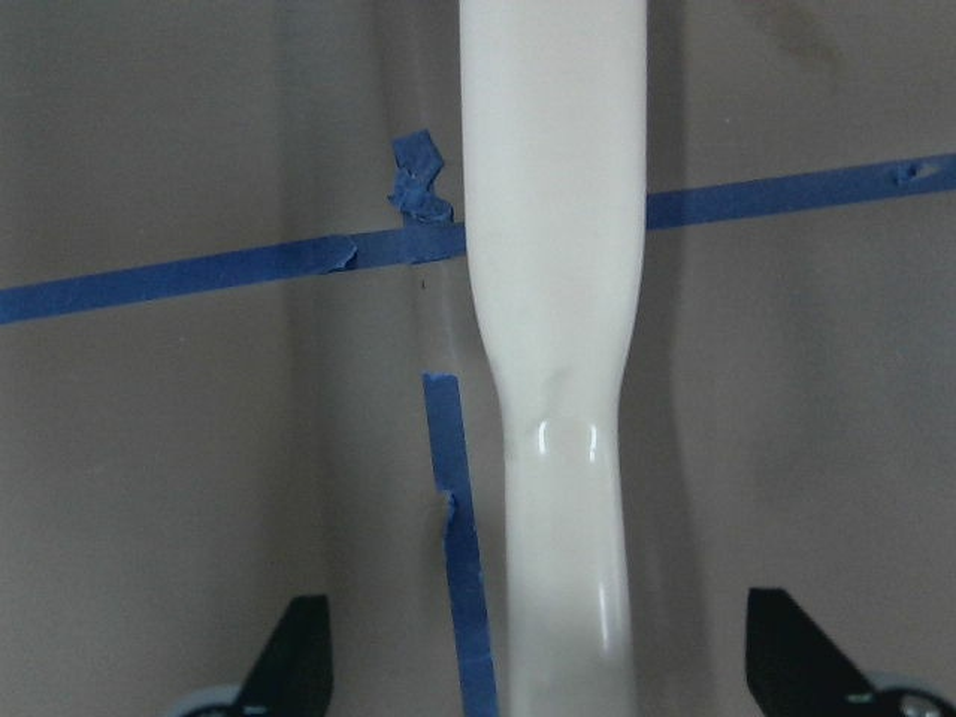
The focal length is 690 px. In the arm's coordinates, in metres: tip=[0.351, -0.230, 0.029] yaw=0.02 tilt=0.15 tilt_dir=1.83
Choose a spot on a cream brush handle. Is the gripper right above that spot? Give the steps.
Cream brush handle: at (553, 298)
Spot straight below the gripper: (532, 608)
Gap right in the picture ~ 0.006 m
Gap up in the picture ~ 0.070 m
Picture right, in the arm's axes = (cos(yaw), sin(yaw)) = (cos(0.02), sin(0.02)) = (1.000, 0.020)
Picture up, in the arm's axes = (-sin(yaw), cos(yaw)) = (-0.020, 1.000)
Move = gap right * picture right + gap up * picture up = 0.006 * (1.000, 0.020) + 0.070 * (-0.020, 1.000) = (0.005, 0.070) m
Target = tip + move = (0.351, -0.230) + (0.005, 0.070) = (0.356, -0.160) m
Length of the move = sqrt(0.005**2 + 0.070**2) = 0.070 m
Lined up (within 0.02 m)? 0.070 >= 0.02, so no
